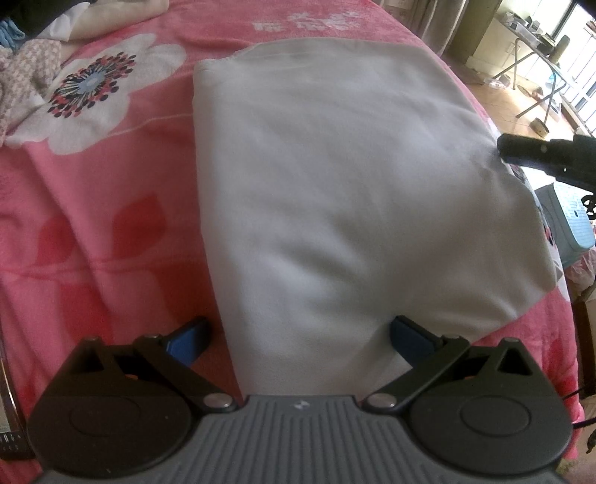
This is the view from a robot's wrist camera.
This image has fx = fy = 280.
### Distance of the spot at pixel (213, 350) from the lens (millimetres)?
139 millimetres or so.

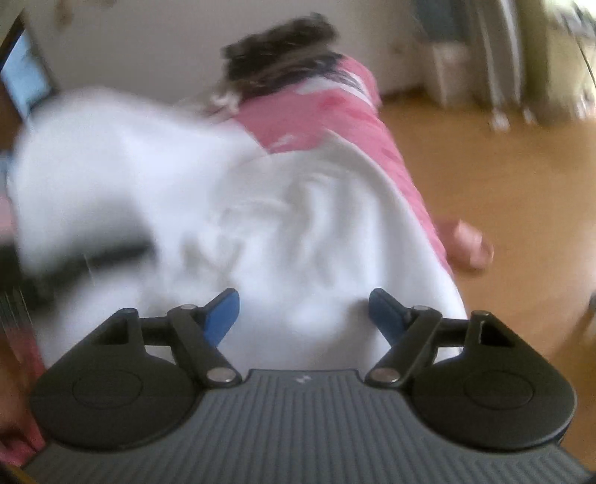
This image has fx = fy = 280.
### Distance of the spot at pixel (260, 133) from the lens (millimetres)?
428 millimetres or so.

